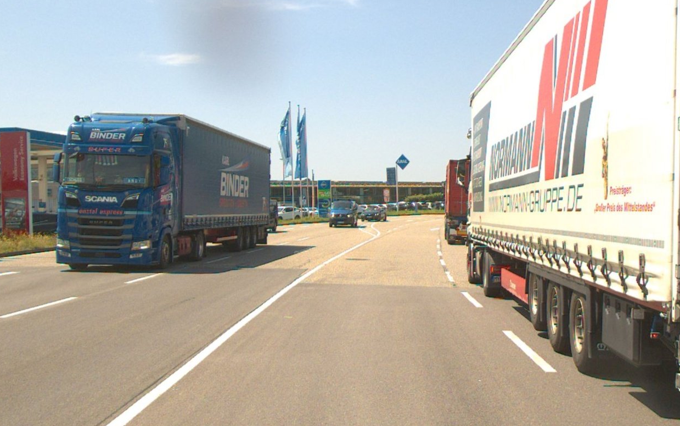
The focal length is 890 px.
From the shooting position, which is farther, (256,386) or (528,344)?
(528,344)

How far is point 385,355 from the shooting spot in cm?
968

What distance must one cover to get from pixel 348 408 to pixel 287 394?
0.77 metres

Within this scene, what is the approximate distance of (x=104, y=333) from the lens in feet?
37.2

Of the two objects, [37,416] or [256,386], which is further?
[256,386]

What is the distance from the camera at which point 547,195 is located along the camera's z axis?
986 cm

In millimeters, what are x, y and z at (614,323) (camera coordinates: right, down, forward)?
(2354, 903, 7485)

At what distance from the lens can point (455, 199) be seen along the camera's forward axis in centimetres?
4162

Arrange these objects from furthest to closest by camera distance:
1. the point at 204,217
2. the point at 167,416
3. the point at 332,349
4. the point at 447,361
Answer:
the point at 204,217
the point at 332,349
the point at 447,361
the point at 167,416

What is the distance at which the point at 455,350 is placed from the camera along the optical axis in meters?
9.93

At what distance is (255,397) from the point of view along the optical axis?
7.47 m

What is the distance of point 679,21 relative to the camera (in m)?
5.65

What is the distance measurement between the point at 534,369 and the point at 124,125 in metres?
16.5

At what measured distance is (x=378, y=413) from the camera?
6.99 meters

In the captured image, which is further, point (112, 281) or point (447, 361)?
point (112, 281)

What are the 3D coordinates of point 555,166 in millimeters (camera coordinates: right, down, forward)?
(2289, -465, 9311)

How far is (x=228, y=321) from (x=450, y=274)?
36.7ft

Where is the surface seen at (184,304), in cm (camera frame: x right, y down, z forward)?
(-260, 146, 1503)

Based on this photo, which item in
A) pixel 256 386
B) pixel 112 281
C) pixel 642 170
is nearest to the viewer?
pixel 642 170

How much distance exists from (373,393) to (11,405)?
2.94 meters

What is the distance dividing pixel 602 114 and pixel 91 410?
15.7 feet

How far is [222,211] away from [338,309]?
1579cm

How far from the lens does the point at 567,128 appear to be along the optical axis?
889 centimetres
